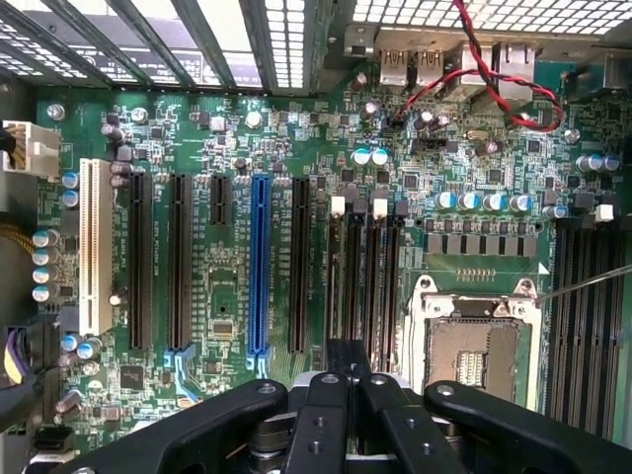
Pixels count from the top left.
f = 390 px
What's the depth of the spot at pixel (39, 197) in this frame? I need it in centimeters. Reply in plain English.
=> From the viewpoint of this photo, the spot at pixel (39, 197) is 20 cm away.
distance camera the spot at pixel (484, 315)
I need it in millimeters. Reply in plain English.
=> In this image, the depth of the spot at pixel (484, 315) is roughly 210 mm.
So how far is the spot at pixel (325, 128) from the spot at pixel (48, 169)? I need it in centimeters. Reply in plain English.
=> The vector from the spot at pixel (325, 128) to the spot at pixel (48, 169) has a length of 14 cm.
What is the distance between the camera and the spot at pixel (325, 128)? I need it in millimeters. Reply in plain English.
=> The z-distance from the camera to the spot at pixel (325, 128) is 203 mm.
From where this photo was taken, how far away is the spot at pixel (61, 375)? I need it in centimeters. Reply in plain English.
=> Looking through the camera, the spot at pixel (61, 375) is about 20 cm away.
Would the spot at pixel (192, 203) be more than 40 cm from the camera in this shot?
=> No.
